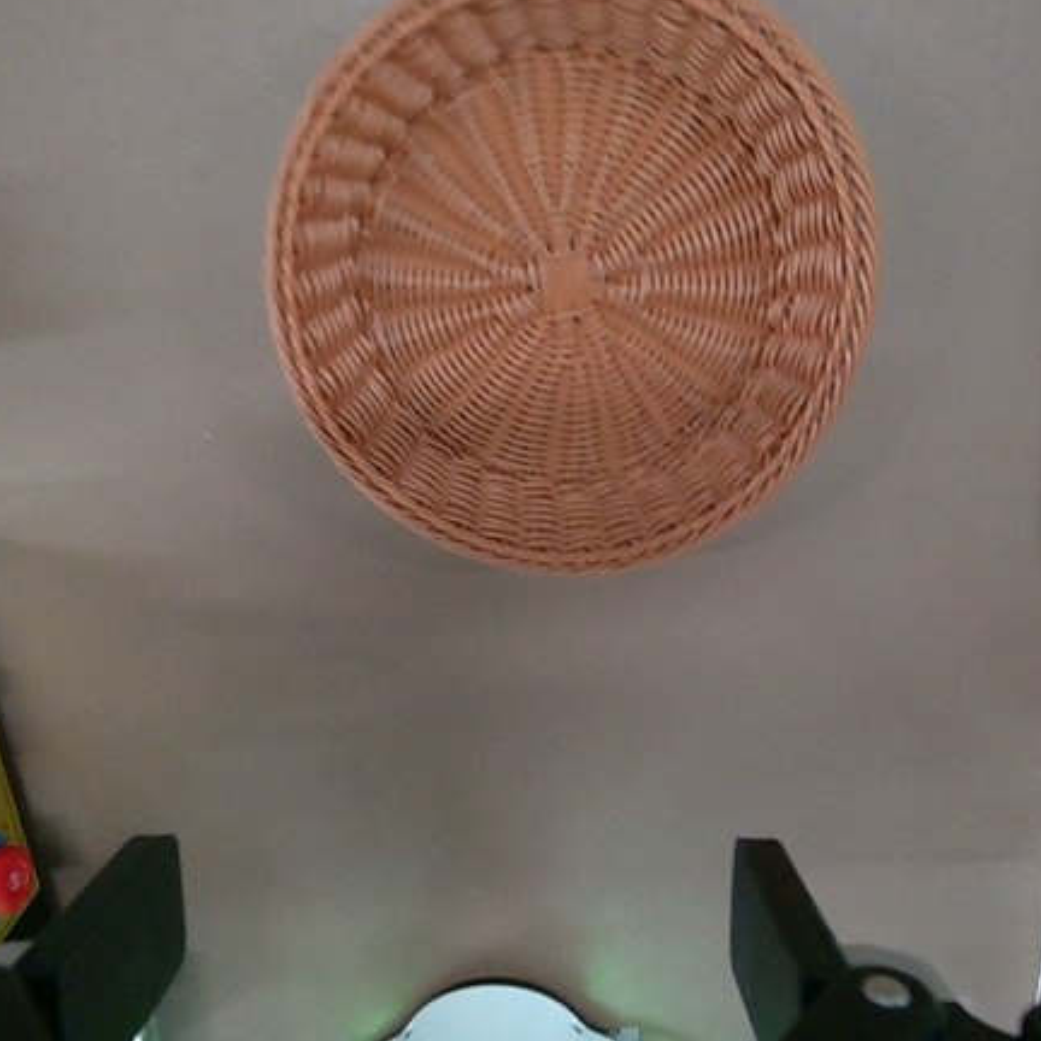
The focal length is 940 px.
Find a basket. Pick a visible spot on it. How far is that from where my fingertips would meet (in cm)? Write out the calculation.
Where the fingertips would meet: pixel (465, 851), depth ≈ 16.3 cm
Basket: pixel (572, 249), depth ≈ 48.2 cm
Ahead = object depth - fingertip depth = 48.2 - 16.3 = 31.9 cm
Right of the fingertips ≈ 3.2 cm
Down from the fingertips ≈ -20.9 cm
Straight-line distance = sqrt(ahead^2 + right^2 + down^2) = sqrt(31.9^2 + 3.2^2 + (-20.9)^2) = 38.3 cm
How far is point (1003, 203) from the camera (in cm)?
48.3
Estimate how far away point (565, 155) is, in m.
0.466
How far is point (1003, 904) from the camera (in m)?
0.647
